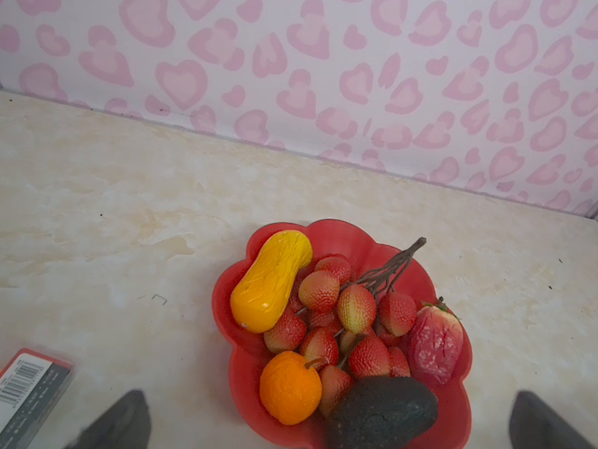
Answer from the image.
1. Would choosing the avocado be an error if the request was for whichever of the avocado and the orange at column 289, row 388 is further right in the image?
no
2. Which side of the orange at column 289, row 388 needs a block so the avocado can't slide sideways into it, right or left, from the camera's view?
right
